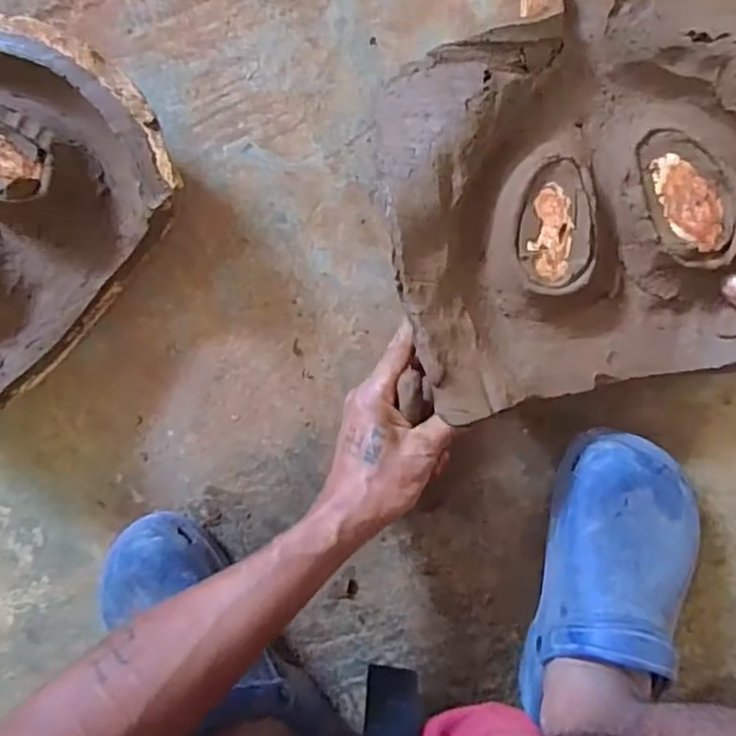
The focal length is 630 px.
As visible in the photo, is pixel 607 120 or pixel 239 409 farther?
pixel 239 409

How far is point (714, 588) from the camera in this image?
0.548 meters

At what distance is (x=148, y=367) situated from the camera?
0.503 m

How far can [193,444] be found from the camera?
0.523m

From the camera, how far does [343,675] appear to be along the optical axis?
57.8cm

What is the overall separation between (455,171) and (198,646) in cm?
33.1

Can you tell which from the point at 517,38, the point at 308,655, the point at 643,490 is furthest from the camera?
the point at 308,655

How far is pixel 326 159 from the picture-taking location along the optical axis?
462mm

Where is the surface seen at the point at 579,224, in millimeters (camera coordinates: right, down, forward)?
(143, -99, 418)

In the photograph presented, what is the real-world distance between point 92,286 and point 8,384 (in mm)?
92

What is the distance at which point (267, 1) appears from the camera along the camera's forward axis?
431mm

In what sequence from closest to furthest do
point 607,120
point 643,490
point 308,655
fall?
point 607,120 < point 643,490 < point 308,655

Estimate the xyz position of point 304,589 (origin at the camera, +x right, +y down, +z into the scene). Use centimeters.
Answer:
(-4.1, 13.8, 42.0)

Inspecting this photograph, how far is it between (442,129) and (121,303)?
28.1cm

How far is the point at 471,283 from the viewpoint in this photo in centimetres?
43.7

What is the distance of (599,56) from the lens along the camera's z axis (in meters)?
0.398

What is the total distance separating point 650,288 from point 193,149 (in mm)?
350

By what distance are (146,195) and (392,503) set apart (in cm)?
26.4

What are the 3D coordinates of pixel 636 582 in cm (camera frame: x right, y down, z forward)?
(19.5, 15.2, 47.7)

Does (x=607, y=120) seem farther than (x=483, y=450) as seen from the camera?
No

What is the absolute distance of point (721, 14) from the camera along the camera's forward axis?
373mm

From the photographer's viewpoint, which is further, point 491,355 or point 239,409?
point 239,409

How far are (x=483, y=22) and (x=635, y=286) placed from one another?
221mm
